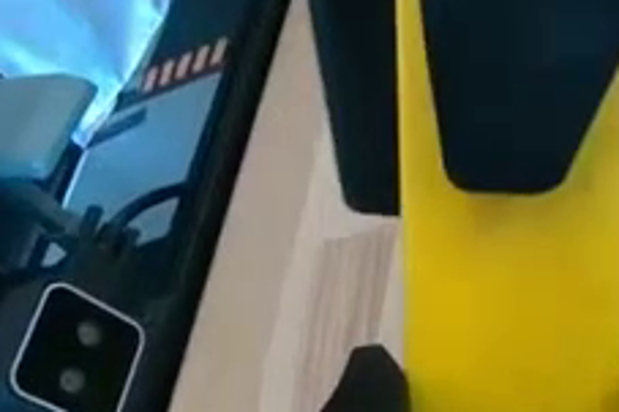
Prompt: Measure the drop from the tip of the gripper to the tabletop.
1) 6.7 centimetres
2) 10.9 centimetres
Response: 2) 10.9 centimetres

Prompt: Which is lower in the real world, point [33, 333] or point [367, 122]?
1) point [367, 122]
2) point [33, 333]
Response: 2) point [33, 333]

